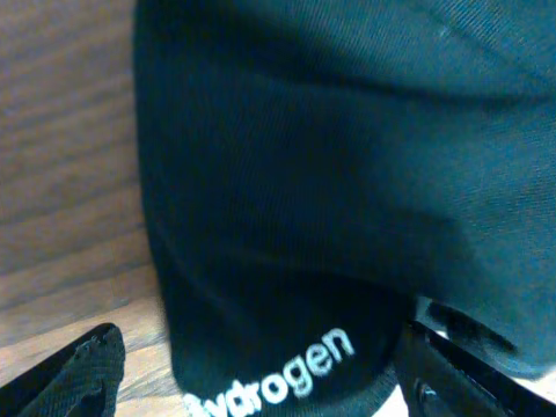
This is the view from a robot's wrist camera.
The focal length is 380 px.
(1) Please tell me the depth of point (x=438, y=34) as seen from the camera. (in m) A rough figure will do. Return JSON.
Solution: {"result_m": 0.10}
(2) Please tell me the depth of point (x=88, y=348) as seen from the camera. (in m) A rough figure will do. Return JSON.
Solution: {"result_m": 0.08}
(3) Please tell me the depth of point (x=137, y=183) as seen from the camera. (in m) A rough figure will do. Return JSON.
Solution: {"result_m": 0.10}
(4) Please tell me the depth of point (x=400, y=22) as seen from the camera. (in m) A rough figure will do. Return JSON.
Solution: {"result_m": 0.10}
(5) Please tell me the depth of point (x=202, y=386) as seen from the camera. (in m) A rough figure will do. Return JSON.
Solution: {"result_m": 0.10}
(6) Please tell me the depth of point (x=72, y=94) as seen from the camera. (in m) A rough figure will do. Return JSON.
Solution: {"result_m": 0.10}
